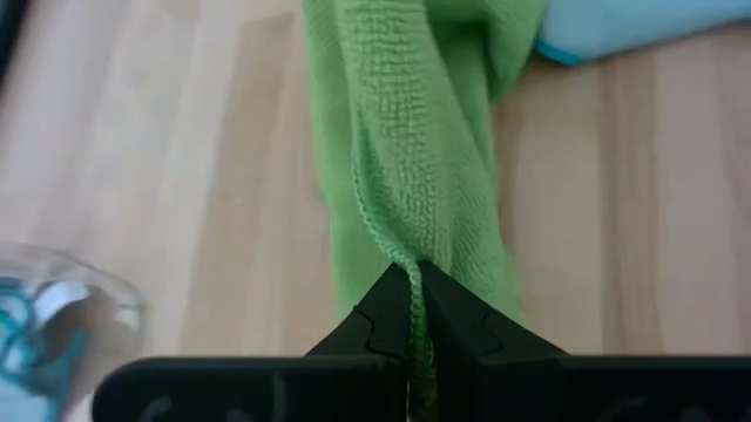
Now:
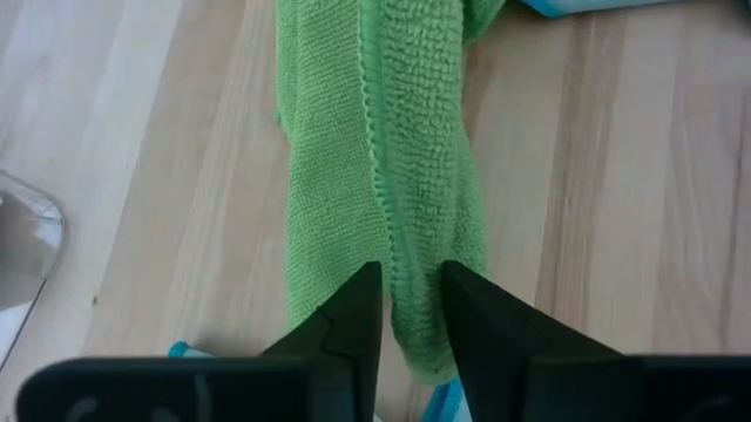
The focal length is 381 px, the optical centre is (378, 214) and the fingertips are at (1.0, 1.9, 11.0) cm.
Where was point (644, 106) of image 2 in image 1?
[688, 139]
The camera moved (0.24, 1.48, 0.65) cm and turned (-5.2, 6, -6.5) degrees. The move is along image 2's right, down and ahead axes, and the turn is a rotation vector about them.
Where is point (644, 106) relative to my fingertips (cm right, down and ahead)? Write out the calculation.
Same point in image 1: (688, 139)
Lens distortion: small
Without the rotation = (688, 139) rotated by (5.2, -6, 6.5) degrees = (639, 141)
Shift in y = 141 - 106 = 35 px
Pixels from centre = 141 - 214 = -73 px
Depth = (focal length * move down - pixels from centre * move ahead) / shift = (381 * 1.48 - (-73) * 0.65) / 35 = (563.88 - (-47.45)) / 35 = 611.33 / 35 = 17.5 cm
Right of the camera: about 12.4 cm
Down from the camera: about -5.1 cm
Offset = (right, down, depth) - fingertips = (12.4, -5.1, 17.5) - (1.0, 1.9, 11.0) = (11.4, -7.0, 6.5) cm
If I closed now, would that point be between the fingertips? no
